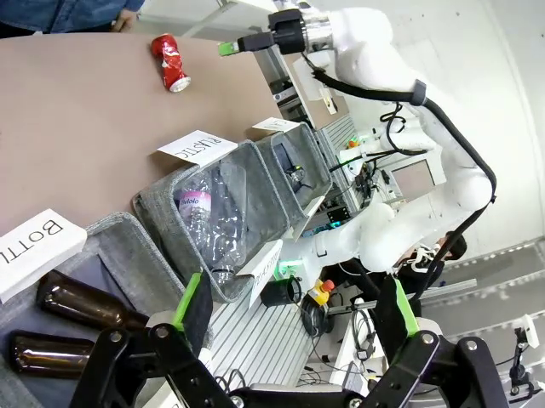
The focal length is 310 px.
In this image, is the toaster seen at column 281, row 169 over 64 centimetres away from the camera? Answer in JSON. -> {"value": null}
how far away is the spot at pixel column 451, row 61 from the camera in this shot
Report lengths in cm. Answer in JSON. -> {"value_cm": 226.3}
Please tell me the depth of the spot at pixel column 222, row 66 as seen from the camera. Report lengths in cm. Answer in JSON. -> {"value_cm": 75.8}
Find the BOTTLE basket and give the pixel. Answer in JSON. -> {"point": [111, 256]}
